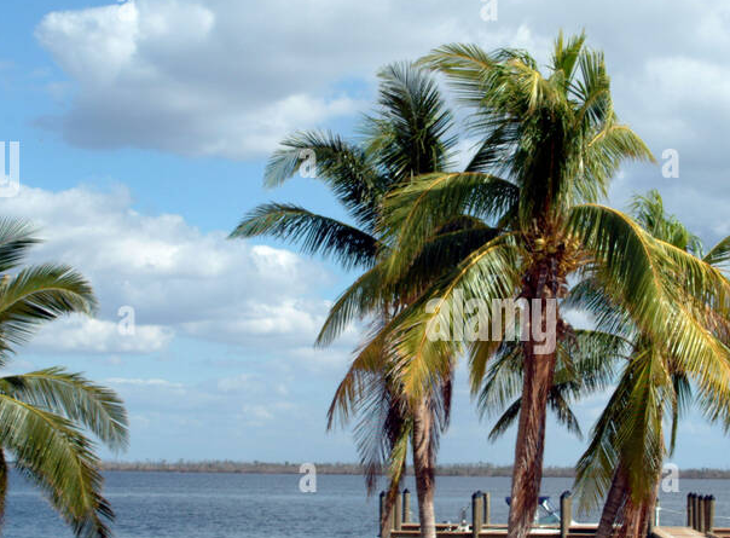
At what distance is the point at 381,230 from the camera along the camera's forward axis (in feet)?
49.0

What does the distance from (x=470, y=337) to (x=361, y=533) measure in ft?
157

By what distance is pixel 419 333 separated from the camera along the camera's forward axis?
12.0 metres

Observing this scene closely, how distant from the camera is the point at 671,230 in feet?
54.2

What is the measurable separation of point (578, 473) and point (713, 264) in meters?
4.43

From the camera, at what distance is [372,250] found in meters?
16.8

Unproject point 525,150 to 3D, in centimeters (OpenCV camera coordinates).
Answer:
(192, -141, 1335)

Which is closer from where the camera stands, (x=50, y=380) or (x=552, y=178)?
(x=552, y=178)

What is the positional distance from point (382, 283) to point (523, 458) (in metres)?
2.85

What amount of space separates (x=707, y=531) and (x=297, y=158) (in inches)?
1098

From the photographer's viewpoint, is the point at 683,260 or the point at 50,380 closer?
the point at 683,260

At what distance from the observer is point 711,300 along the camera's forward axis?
13.4m

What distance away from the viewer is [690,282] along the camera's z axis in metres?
13.0

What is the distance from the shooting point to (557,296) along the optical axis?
13.8 meters

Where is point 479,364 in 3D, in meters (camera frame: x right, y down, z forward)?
(1.53, 1.27, 14.81)

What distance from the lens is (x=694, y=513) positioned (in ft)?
142

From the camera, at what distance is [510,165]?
1392 centimetres

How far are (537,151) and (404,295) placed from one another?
2.47 metres

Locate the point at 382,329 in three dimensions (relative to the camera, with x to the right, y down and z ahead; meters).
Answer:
(0.22, 0.75, 13.77)

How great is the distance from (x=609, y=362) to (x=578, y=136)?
16.0 feet
